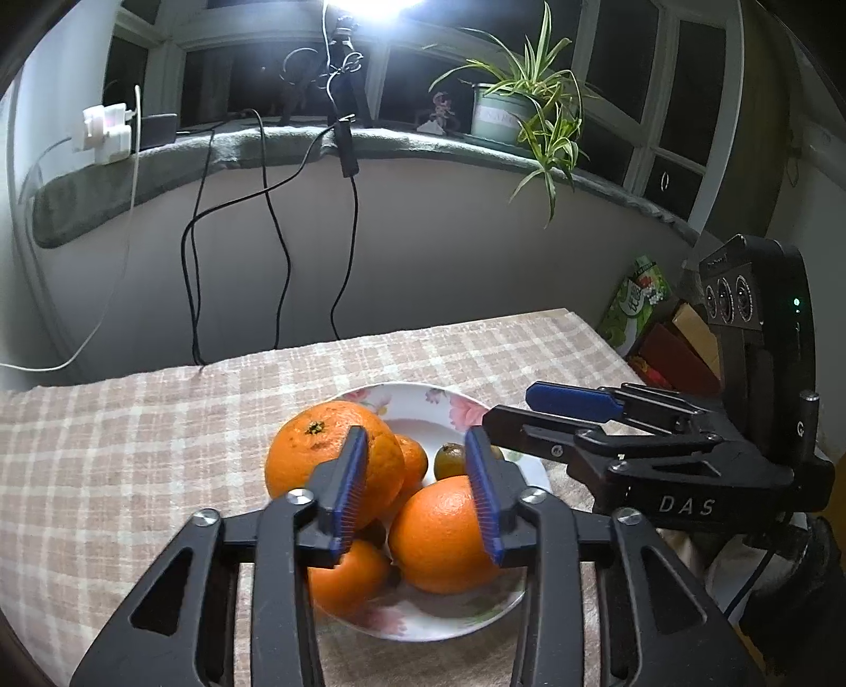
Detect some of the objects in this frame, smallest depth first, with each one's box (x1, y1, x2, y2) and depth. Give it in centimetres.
1. orange fruit: [308, 540, 391, 617]; 11.9 cm
2. orange fruit: [388, 476, 499, 594]; 13.3 cm
3. orange fruit: [265, 401, 405, 529]; 14.4 cm
4. orange fruit: [395, 434, 428, 491]; 19.6 cm
5. small green fruit: [434, 443, 466, 481]; 20.3 cm
6. white floral plate: [336, 383, 550, 642]; 24.2 cm
7. potted spider plant: [430, 3, 582, 221]; 30.8 cm
8. cardboard box: [638, 323, 721, 397]; 63.2 cm
9. green snack bag: [597, 256, 671, 356]; 67.4 cm

